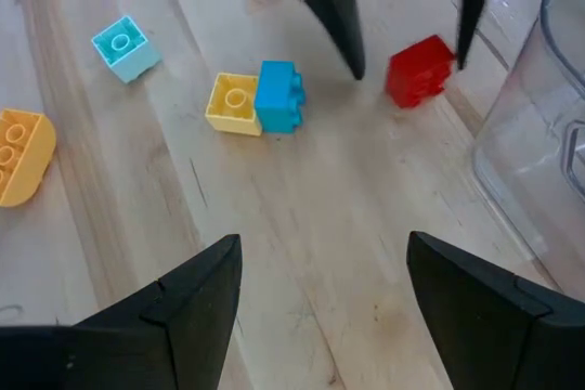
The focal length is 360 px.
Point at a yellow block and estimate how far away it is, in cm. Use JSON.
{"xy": [232, 103], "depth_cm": 21.9}
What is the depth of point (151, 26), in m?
0.272
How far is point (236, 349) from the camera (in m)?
0.195
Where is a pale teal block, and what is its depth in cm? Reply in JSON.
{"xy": [125, 48], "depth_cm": 24.1}
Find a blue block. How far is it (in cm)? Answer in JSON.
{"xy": [277, 95], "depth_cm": 20.4}
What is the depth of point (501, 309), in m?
0.066
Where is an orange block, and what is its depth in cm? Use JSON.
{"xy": [5, 158], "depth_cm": 22.9}
